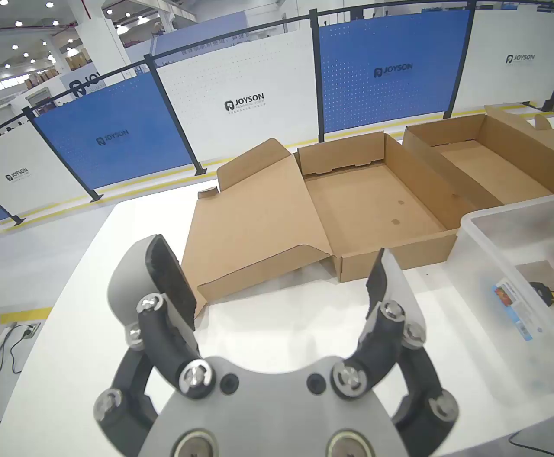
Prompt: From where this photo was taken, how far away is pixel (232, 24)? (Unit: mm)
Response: 2110 millimeters

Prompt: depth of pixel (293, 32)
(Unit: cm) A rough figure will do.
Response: 166 centimeters

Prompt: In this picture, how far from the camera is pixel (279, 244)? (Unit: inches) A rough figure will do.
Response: 13 inches

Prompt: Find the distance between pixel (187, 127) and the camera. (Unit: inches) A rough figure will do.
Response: 84 inches

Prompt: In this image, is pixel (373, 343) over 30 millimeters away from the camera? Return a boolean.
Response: true

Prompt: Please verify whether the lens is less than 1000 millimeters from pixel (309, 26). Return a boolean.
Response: false

